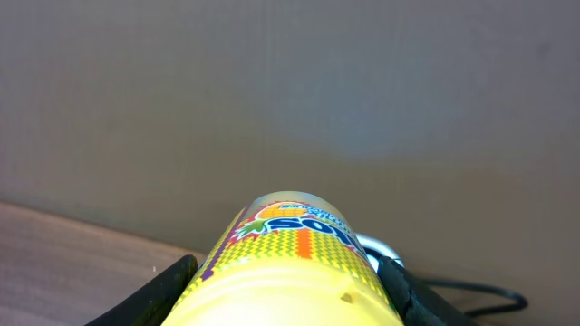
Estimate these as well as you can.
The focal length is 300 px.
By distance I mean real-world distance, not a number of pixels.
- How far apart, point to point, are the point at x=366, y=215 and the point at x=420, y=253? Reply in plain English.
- The direct distance between the point at x=366, y=215 and the point at x=420, y=253 works out to 5.5 cm.
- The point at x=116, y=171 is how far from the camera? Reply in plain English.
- The point at x=116, y=171 lies at roughly 30.7 cm from the camera.
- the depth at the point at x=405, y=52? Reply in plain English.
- The camera sees the point at x=405, y=52 at a depth of 18.3 cm.
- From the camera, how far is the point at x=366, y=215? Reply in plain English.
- The depth of the point at x=366, y=215 is 24.6 cm.
